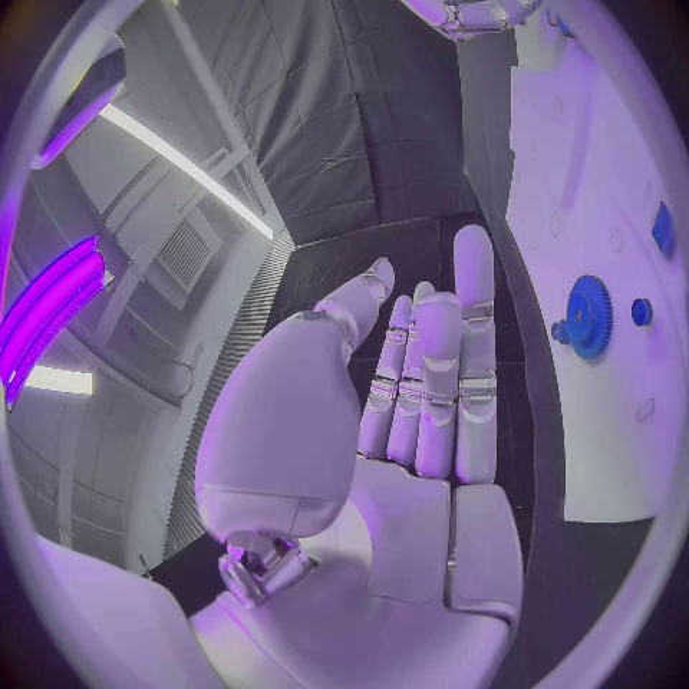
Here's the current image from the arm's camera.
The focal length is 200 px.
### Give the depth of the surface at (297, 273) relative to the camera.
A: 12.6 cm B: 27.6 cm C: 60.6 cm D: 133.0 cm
D: 133.0 cm

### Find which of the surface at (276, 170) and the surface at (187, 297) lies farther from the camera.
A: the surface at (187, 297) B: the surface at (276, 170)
A: the surface at (187, 297)

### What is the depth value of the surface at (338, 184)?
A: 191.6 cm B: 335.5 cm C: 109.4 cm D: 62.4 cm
C: 109.4 cm

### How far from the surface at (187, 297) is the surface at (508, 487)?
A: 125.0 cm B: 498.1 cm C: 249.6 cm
C: 249.6 cm

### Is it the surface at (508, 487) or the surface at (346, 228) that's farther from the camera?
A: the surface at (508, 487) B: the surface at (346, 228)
B: the surface at (346, 228)

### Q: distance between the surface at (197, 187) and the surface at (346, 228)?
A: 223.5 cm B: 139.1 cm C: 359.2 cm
B: 139.1 cm

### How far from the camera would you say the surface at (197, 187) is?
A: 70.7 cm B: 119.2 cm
B: 119.2 cm

